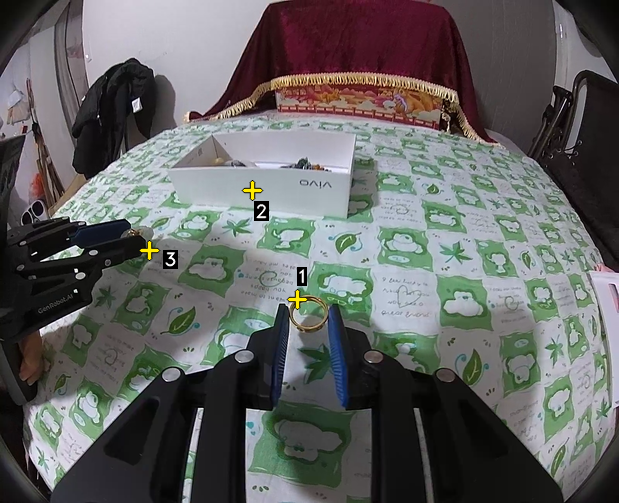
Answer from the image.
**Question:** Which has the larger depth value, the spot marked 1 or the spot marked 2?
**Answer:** The spot marked 2

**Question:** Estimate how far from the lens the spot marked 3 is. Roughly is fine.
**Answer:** Approximately 19 centimetres

